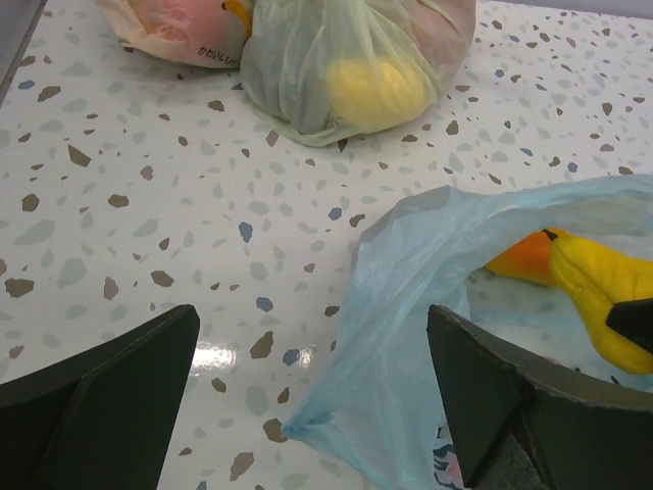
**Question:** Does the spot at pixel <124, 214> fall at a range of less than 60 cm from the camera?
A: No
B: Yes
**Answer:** B

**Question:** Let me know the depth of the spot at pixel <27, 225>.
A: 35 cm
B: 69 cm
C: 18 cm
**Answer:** A

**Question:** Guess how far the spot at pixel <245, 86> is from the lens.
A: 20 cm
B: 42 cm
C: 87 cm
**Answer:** B

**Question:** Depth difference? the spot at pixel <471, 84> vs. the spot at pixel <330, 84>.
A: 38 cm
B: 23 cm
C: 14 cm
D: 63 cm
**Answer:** C

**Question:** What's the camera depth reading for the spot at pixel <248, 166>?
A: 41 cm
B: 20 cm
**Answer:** A

